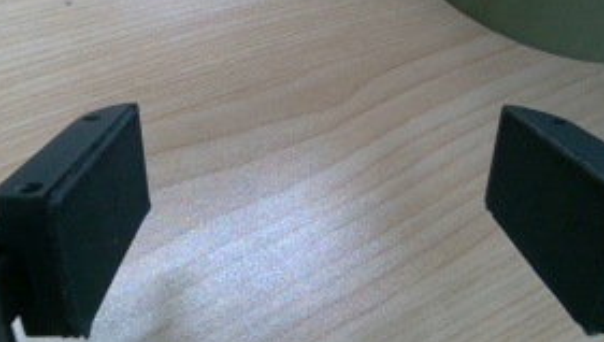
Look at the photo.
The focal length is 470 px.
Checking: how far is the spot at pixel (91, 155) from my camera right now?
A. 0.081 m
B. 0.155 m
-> A
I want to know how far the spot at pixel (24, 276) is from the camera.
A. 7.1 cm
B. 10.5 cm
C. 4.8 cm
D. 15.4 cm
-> A
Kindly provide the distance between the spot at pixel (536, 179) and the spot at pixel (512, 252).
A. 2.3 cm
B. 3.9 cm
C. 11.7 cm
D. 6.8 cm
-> D
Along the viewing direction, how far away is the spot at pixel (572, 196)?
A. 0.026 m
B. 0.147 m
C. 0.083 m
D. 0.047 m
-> C
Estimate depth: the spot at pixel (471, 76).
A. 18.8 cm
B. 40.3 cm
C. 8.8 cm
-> A
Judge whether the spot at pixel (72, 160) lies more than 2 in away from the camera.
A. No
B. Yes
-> B
